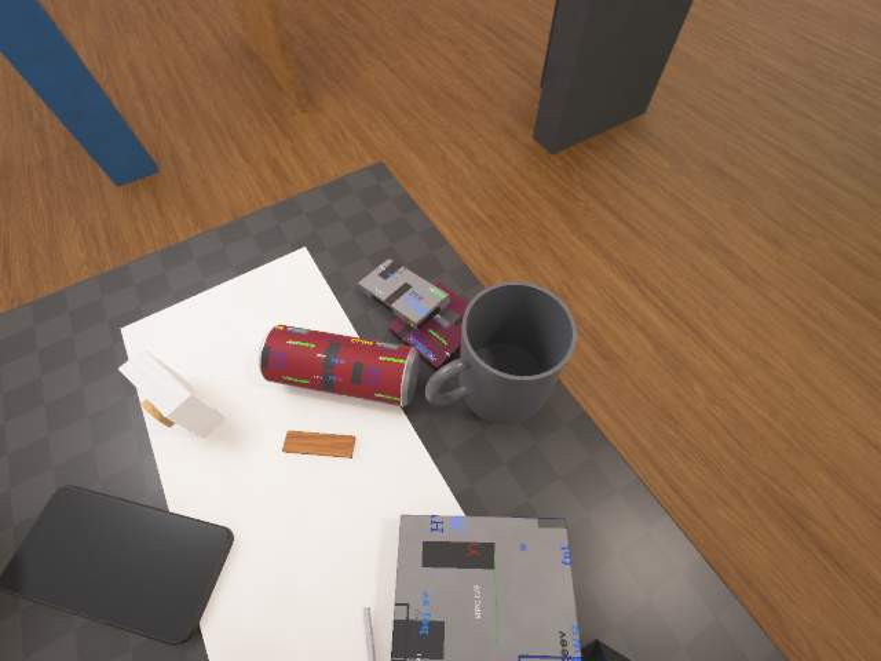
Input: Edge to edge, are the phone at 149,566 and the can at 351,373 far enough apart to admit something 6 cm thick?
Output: Yes.
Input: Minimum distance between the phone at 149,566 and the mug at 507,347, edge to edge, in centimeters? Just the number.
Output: 19
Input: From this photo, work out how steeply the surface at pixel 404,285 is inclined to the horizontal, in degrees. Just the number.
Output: 11
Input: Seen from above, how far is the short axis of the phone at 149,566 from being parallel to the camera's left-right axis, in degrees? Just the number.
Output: 75
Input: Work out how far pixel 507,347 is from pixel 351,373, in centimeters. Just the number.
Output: 15
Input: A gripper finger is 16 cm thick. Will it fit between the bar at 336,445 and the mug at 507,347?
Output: No.
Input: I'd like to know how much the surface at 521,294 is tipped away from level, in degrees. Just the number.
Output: 90
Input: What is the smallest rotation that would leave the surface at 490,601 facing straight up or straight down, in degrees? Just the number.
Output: 0
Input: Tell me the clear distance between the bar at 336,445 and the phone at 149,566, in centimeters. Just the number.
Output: 7
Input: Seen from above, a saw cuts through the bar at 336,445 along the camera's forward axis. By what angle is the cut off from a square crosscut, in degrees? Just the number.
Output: 5
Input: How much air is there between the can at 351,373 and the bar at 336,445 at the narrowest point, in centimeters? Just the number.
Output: 3
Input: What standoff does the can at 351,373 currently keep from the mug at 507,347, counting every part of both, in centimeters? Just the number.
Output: 2
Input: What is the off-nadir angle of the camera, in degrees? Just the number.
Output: 30
